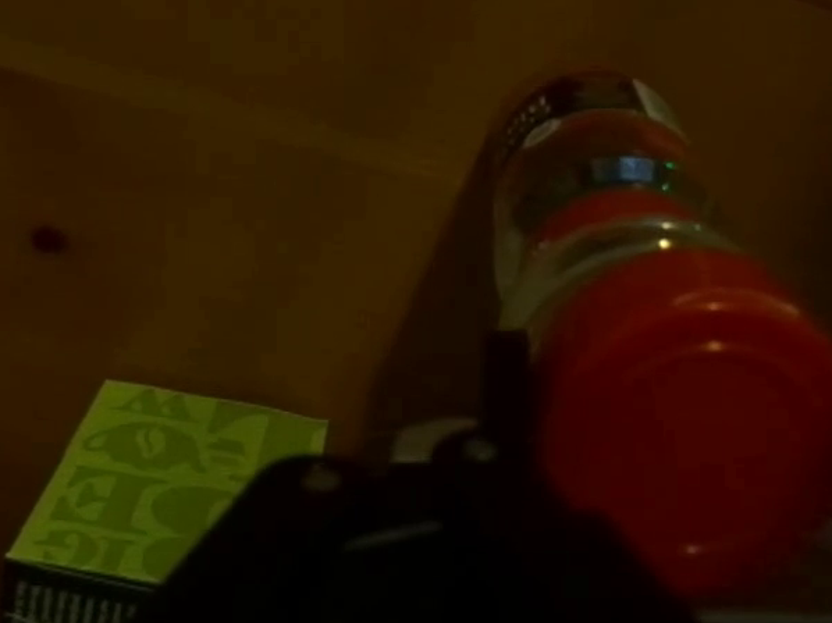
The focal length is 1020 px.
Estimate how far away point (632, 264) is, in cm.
15.8
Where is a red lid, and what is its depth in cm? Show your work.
Position in the image: (700, 387)
Edges: (577, 293), (807, 532)
Apparent span = √((807 - 577)² + (532 - 293)²) = 332 px
Actual span ≈ 5.1 cm
Depth = focal length × actual span / apparent span = 1020 × 5.1 / 332 = 15.7 cm
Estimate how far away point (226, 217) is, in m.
0.289
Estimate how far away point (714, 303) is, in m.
0.147
